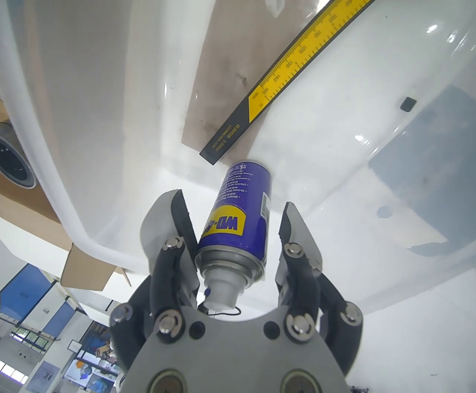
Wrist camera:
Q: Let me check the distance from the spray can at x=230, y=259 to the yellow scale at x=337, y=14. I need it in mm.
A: 144 mm
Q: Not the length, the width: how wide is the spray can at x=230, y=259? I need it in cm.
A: 4.1 cm
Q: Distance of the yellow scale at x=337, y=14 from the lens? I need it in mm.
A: 85 mm
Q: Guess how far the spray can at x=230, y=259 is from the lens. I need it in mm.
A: 98 mm
